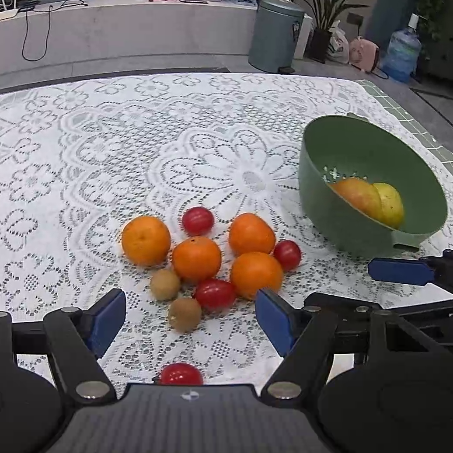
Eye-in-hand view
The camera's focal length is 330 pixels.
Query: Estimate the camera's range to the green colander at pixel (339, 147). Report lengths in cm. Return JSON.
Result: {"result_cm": 40.6}
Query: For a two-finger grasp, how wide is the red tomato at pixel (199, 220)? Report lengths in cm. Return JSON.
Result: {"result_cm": 3.2}
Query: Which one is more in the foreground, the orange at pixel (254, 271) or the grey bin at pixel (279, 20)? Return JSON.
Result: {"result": "orange"}
